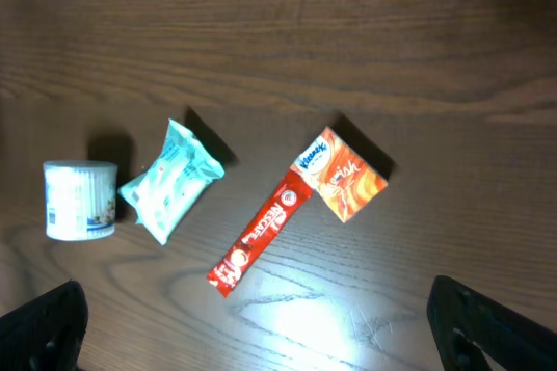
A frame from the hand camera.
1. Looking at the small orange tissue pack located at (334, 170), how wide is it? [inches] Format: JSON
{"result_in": 1.8}
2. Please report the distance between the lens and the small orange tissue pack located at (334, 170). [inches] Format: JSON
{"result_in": 11.6}
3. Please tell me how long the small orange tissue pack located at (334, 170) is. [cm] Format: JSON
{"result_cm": 6.9}
